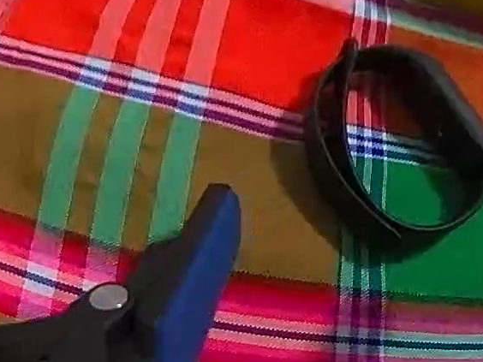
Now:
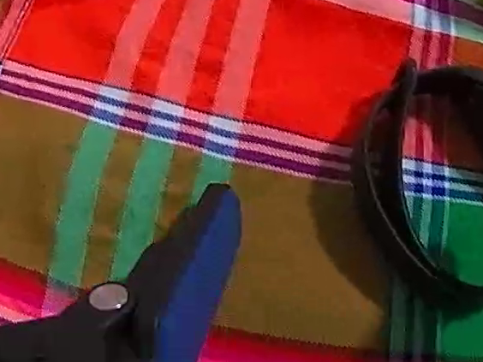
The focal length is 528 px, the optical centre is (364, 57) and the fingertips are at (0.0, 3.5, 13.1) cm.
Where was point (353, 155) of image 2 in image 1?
[305, 120]
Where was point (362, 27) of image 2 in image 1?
[311, 14]
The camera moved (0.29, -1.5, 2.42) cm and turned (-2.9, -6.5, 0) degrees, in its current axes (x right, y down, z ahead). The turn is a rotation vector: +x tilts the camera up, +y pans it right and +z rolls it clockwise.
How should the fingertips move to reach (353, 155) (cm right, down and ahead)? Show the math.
In image 1: (305, 120)
Lens distortion: small
With the camera's turn undone = (305, 120) rotated by (2.9, 6.5, 0) degrees = (365, 93)
Disparity in y = 93 - 155 = -62 px
Pixels from centre = 93 - 57 = 36 px
Depth = (focal length * move down - pixels from centre * move ahead) / disparity = (528 * (-1.5) - 36 * 2.42) / (-62) = (-792 - 87.12) / (-62) = -879.12 / (-62) = 14.2 cm
Right of the camera = (x - centre x) * depth / focal length = (353 - 364) * 14.2 / 528 = -0.3 cm
Down from the camera = (y - centre y) * depth / focal length = (155 - 57) * 14.2 / 528 = 2.6 cm
From the fingertips = (right, down, depth) - fingertips = (-0.3, 2.6, 14.2) - (0.0, 3.5, 13.1) = (-0.3, -0.9, 1.1) cm
Is that point where the fingertips would close? maybe
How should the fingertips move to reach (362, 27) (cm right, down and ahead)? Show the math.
In image 1: (311, 14)
Lens distortion: small
With the camera's turn undone = (311, 14) rotated by (2.9, 6.5, 0) degrees = (371, -13)
Disparity in y = -13 - 27 = -40 px
Pixels from centre = -13 - 57 = -70 px
Depth = (focal length * move down - pixels from centre * move ahead) / disparity = (528 * (-1.5) - (-70) * 2.42) / (-40) = (-792 - (-169.4)) / (-40) = -622.6 / (-40) = 15.6 cm
Right of the camera = (x - centre x) * depth / focal length = (362 - 364) * 15.6 / 528 = -0.1 cm
Down from the camera = (y - centre y) * depth / focal length = (27 - 57) * 15.6 / 528 = -0.9 cm
From the fingertips = (right, down, depth) - fingertips = (-0.1, -0.9, 15.6) - (0.0, 3.5, 13.1) = (-0.1, -4.4, 2.5) cm
Is that point where the fingertips would close? no
